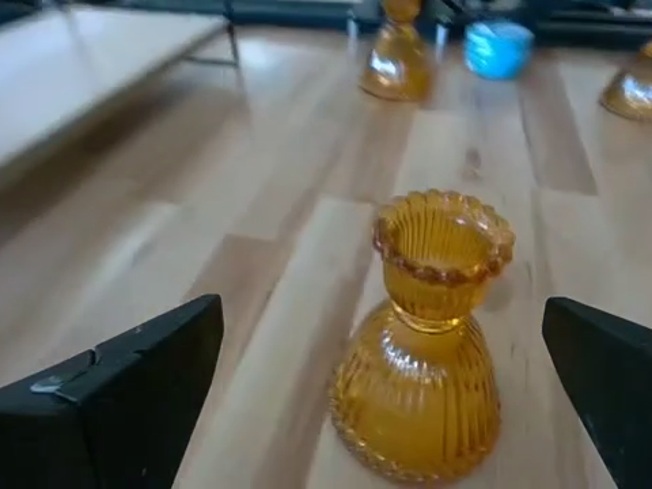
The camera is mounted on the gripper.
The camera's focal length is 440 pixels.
| the surface at (511, 375) or the surface at (349, 74) in front | the surface at (511, 375) |
| camera-to-surface at (628, 313) distance | 8.8 in |
| more distant of the surface at (117, 440) / the surface at (355, 56) | the surface at (355, 56) |
| more distant: the surface at (363, 140) or the surface at (109, 243) | the surface at (363, 140) |
| d(the surface at (628, 313), the surface at (355, 56)) | 16.5 in |
